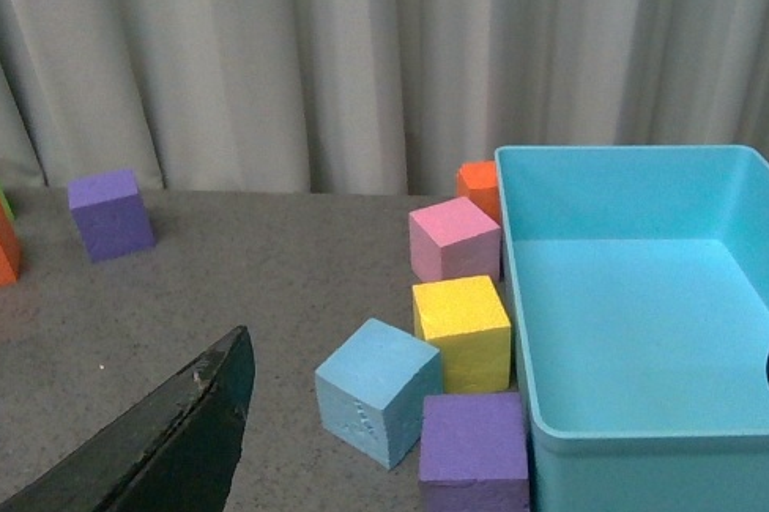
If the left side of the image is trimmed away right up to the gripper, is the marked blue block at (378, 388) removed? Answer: Yes.
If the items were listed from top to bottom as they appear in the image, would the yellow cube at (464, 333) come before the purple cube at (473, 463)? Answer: Yes.
